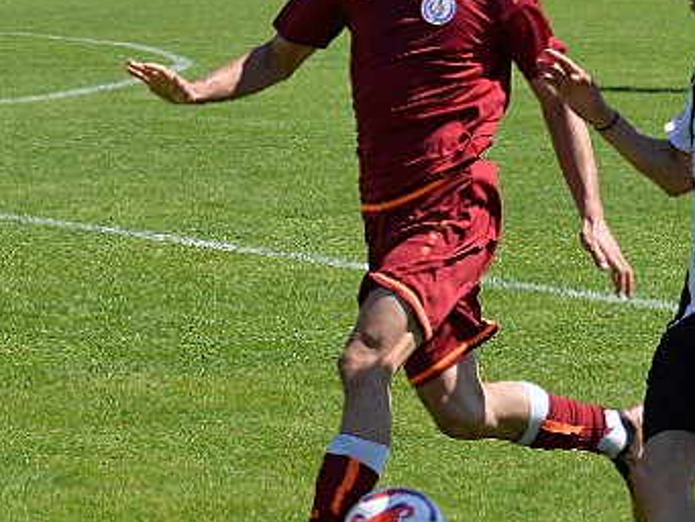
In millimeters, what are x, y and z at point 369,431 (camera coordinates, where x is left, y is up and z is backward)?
(-55, -416, -5882)

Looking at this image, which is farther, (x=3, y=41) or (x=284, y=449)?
(x=3, y=41)

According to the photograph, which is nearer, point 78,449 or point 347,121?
point 78,449

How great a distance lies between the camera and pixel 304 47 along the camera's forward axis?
21.5ft

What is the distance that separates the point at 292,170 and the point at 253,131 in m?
2.08

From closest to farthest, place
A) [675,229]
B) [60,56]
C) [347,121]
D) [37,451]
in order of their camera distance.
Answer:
1. [37,451]
2. [675,229]
3. [347,121]
4. [60,56]

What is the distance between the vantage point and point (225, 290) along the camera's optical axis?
32.3 feet

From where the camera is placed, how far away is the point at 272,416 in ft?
25.2

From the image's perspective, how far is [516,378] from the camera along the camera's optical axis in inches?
323

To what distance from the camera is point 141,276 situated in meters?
10.2

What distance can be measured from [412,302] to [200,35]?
18292 mm

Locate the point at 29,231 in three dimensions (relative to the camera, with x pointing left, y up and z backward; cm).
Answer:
(151, 14, -1143)

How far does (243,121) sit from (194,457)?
9432 millimetres

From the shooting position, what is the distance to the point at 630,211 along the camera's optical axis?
40.0 ft

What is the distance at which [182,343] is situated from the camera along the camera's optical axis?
8.80 m

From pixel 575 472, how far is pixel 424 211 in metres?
1.32

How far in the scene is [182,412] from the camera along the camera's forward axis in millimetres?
7710

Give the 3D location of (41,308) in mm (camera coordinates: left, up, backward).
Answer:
(1197, -187, -9438)

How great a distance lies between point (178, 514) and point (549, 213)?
5860 mm

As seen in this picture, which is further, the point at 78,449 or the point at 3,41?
the point at 3,41

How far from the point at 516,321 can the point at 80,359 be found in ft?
5.79

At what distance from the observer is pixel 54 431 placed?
7.46 metres

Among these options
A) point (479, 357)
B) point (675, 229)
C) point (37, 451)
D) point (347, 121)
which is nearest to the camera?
point (37, 451)
